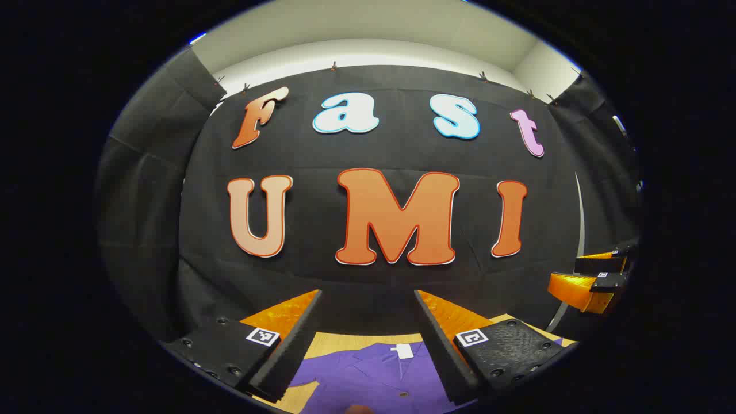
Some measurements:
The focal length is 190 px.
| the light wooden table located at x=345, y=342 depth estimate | 53.8cm |
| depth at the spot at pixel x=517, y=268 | 49.8cm |
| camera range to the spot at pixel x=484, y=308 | 51.8cm |
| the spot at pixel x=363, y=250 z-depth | 55.9cm |
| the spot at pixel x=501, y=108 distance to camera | 54.9cm |
